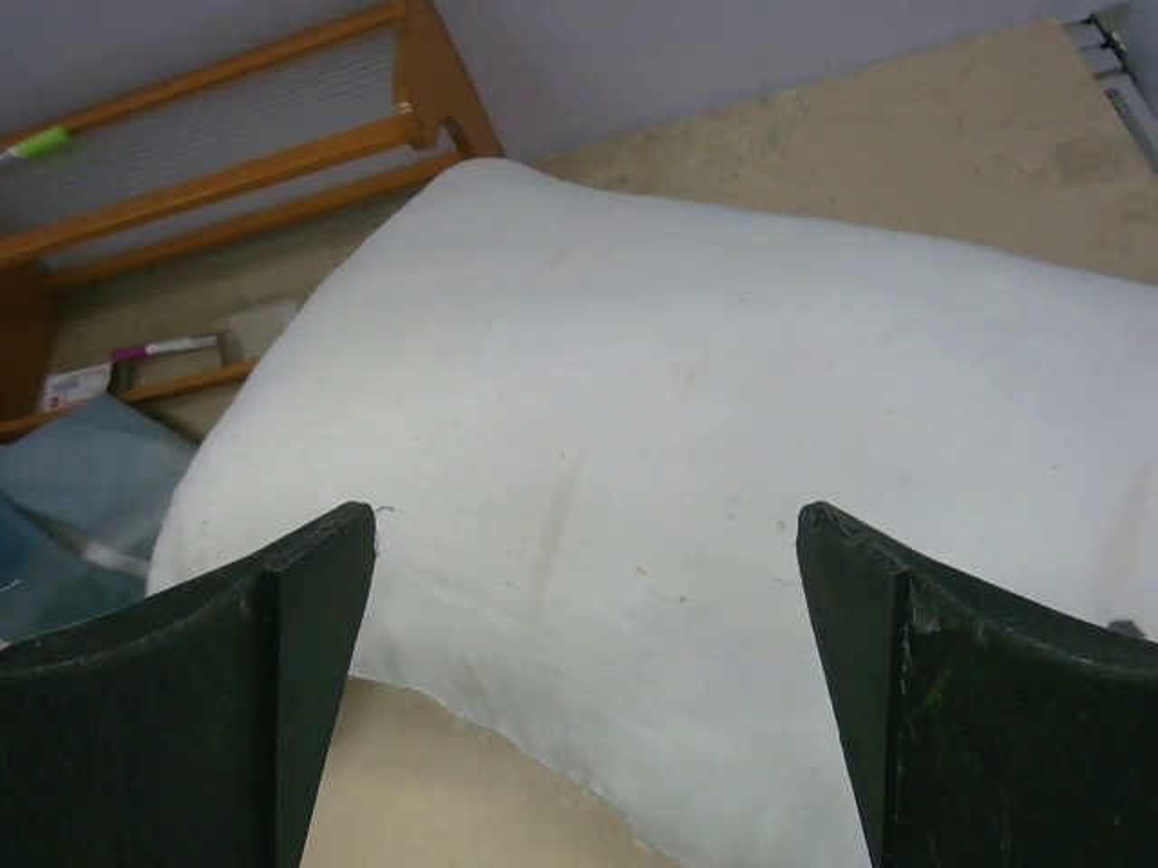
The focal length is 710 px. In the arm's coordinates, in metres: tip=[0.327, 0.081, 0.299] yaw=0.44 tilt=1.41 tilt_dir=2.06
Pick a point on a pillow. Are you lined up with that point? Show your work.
Pillow: at (588, 396)
Going straight down, the gripper lands at: (684, 643)
Gap right in the picture ~ -0.028 m
Gap up in the picture ~ 0.093 m
Picture right, in the arm's axes = (cos(yaw), sin(yaw)) = (cos(0.44), sin(0.44)) = (0.905, 0.426)
Picture up, in the arm's axes = (-sin(yaw), cos(yaw)) = (-0.426, 0.905)
Move = gap right * picture right + gap up * picture up = -0.028 * (0.905, 0.426) + 0.093 * (-0.426, 0.905) = (-0.065, 0.072) m
Target = tip + move = (0.327, 0.081) + (-0.065, 0.072) = (0.262, 0.153) m
Length of the move = sqrt((-0.065)**2 + 0.072**2) = 0.097 m
Lined up (within 0.02 m)? 0.097 >= 0.02, so no
